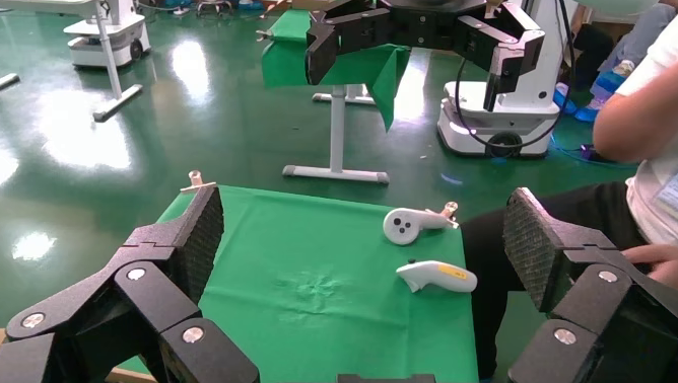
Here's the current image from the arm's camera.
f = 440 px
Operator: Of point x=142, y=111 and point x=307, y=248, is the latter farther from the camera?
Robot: Nope.
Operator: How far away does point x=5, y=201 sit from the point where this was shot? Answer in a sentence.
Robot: Relative to the camera, point x=5, y=201 sits at a depth of 2052mm.
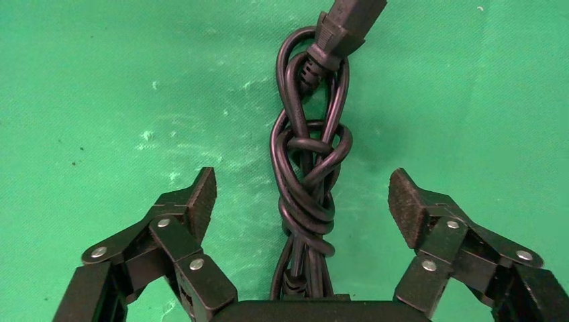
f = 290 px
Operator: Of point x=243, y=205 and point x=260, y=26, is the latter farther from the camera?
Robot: Nope.
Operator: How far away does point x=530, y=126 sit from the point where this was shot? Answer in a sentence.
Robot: Relative to the camera, point x=530, y=126 sits at a depth of 181mm.
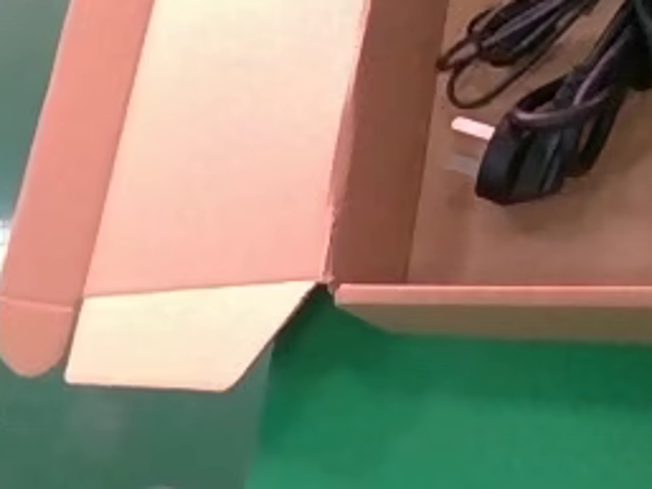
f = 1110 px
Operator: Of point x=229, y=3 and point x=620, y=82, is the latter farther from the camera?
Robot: Nope.
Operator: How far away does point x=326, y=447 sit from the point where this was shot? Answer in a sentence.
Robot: Relative to the camera, point x=326, y=447 sits at a depth of 444mm.
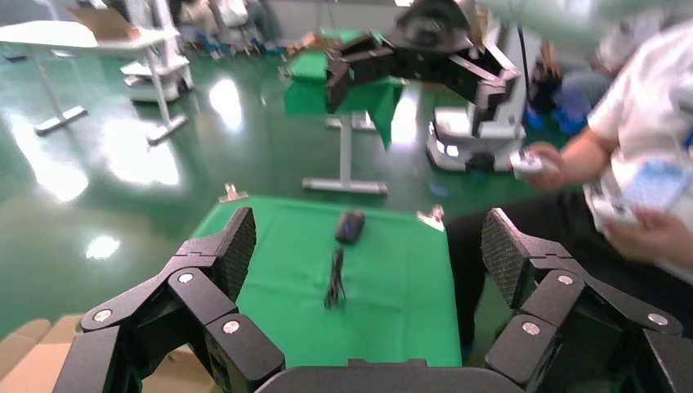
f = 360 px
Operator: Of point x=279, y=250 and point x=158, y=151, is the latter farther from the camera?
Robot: Yep.
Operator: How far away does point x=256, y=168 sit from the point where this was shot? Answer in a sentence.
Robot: Relative to the camera, point x=256, y=168 sits at a depth of 2059mm.
